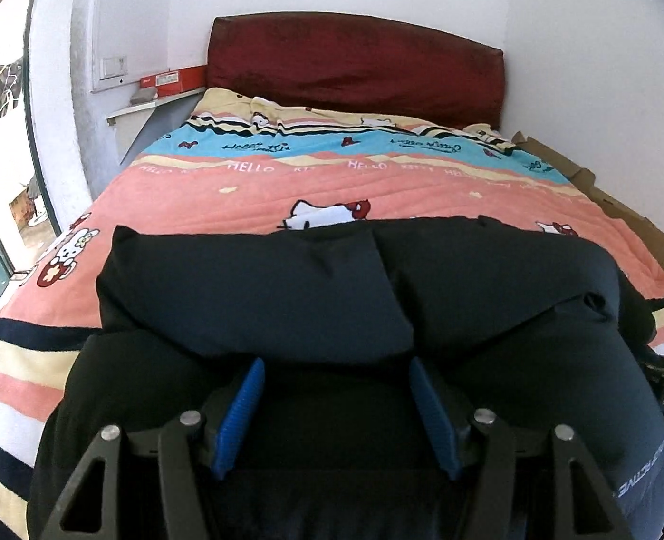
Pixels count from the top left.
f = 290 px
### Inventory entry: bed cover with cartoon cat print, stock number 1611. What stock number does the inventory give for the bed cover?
Stock number 1611

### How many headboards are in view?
There is one headboard.

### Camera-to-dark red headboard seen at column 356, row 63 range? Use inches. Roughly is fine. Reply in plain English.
Around 41 inches.

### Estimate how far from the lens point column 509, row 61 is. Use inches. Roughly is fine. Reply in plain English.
That's 41 inches.

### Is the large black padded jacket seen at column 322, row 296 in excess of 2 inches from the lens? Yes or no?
Yes.

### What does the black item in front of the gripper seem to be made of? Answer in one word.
Fabric

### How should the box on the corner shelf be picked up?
Grip it gently by its sides.

